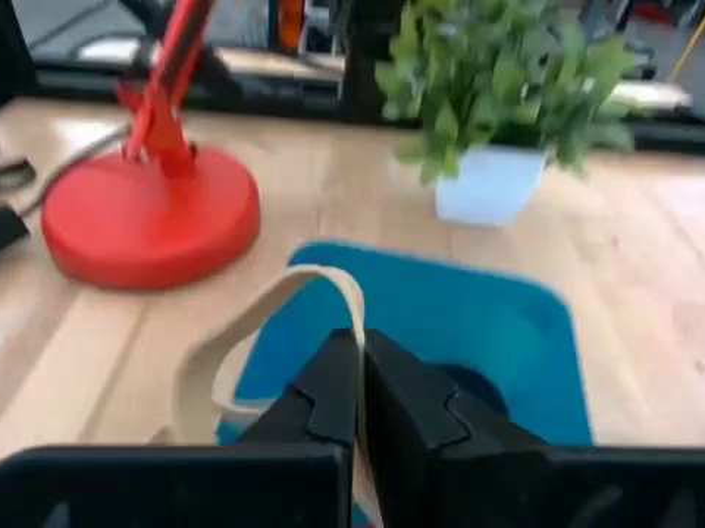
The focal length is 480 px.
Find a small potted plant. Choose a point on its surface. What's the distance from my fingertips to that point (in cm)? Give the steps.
Where the fingertips would meet: at (354, 349), depth ≈ 10.9 cm
Small potted plant: at (497, 74), depth ≈ 26.5 cm
Ahead = object depth - fingertip depth = 26.5 - 10.9 = 15.6 cm
Right of the fingertips ≈ 9.5 cm
Down from the fingertips ≈ -12.7 cm
Straight-line distance = √(ahead² + right² + down²) = √(15.6² + 9.5² + (-12.7)²) = 22.2 cm
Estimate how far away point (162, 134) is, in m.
0.306
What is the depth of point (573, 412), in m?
0.177
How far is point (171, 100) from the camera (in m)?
0.301
